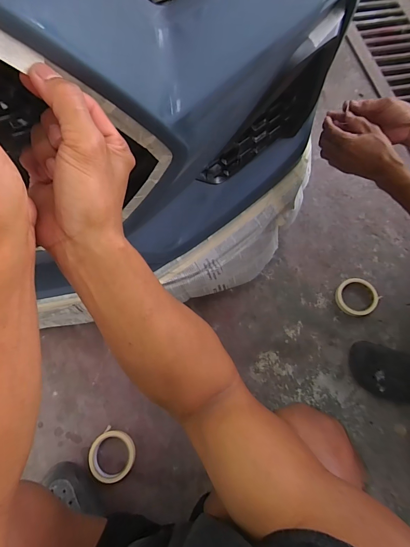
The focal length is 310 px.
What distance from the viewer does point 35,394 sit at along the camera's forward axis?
9.65 inches

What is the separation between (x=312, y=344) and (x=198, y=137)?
59.2 centimetres

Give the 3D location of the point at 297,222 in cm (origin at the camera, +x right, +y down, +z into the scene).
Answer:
(25.6, -14.1, 85.4)

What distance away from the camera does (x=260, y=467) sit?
0.860 feet

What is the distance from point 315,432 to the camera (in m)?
0.345

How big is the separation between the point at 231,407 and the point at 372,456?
58.0cm

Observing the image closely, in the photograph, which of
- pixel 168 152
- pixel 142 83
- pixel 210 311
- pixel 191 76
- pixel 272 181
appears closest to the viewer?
pixel 142 83

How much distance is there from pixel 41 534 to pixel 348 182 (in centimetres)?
100.8

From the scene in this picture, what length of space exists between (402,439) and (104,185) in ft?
2.722

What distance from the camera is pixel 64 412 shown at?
0.714 m

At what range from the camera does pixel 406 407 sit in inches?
26.63

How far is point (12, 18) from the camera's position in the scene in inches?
7.09

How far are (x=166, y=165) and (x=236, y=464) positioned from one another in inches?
12.41

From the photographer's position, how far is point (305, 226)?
0.859m

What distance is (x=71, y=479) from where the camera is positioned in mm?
624

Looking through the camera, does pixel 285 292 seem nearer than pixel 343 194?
Yes

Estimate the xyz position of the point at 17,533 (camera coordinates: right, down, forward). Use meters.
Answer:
(-0.209, 0.290, 0.343)

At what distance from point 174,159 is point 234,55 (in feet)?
0.394

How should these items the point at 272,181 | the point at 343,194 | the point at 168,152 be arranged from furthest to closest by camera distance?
the point at 343,194 > the point at 272,181 > the point at 168,152

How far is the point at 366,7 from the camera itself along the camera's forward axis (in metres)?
1.138

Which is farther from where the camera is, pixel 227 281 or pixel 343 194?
pixel 343 194

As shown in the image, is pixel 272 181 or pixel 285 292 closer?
pixel 272 181

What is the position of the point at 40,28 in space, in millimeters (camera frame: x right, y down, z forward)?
(-103, -154, 193)
